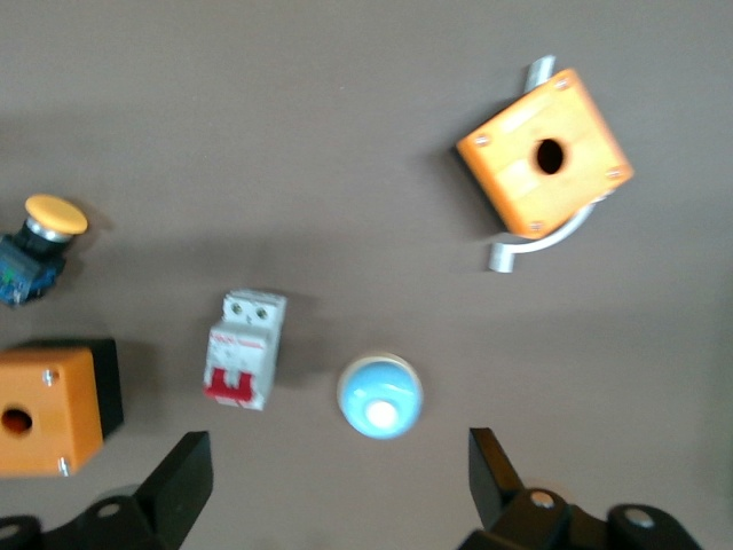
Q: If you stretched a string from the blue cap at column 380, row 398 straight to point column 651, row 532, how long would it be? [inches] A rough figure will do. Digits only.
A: 9
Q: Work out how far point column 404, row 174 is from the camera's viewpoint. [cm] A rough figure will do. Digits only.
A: 33
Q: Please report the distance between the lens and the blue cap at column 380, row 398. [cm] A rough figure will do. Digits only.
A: 32
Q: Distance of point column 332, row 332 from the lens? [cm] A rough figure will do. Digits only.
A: 35
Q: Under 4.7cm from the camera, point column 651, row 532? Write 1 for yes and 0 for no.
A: 0
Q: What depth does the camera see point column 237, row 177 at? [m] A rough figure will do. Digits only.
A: 0.33
